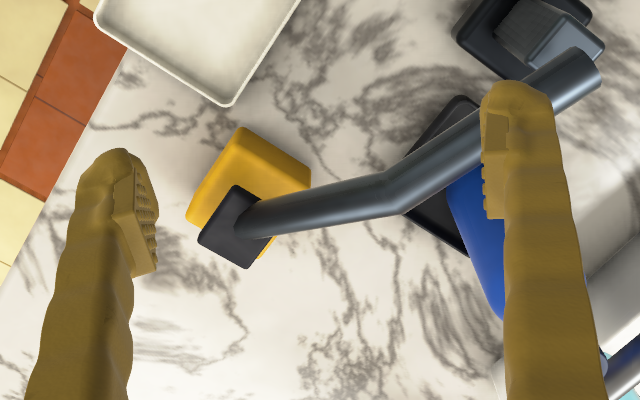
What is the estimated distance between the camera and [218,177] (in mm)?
495

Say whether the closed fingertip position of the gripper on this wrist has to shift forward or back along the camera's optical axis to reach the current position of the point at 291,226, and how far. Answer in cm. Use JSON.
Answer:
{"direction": "forward", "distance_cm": 25.0}

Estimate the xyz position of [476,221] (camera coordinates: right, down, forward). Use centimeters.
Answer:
(12.3, 1.7, 45.5)

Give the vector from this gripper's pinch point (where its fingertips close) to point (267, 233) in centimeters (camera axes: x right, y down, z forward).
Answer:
(-3.8, 4.0, 27.3)

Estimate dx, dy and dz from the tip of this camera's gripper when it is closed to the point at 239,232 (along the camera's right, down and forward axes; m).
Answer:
(-0.062, 0.040, 0.291)

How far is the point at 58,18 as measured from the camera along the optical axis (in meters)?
1.302

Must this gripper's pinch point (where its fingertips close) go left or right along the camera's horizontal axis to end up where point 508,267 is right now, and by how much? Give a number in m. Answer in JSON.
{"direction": "right", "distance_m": 0.034}

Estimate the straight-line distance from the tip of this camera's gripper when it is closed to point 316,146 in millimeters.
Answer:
364

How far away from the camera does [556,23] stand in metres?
0.369

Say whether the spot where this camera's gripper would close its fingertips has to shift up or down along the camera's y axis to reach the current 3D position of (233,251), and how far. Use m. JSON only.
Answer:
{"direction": "down", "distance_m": 0.056}

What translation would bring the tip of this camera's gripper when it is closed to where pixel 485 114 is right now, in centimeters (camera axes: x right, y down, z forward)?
(4.6, -0.9, -1.8)

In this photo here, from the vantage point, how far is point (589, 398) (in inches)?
2.73

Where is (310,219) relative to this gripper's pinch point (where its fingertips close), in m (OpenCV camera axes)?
(-0.005, 0.028, 0.232)

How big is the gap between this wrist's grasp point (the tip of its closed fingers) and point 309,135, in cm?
36.0

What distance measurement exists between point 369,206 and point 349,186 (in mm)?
21

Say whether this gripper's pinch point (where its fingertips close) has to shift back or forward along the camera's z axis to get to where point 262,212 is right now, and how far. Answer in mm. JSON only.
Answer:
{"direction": "forward", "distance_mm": 266}

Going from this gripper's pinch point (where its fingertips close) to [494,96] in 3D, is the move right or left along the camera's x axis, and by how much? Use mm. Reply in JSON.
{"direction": "right", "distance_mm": 48}

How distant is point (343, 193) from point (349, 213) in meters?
0.014

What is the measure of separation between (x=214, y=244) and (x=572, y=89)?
28.7cm

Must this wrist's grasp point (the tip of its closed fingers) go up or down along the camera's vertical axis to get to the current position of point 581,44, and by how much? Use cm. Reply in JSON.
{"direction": "up", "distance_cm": 8.6}
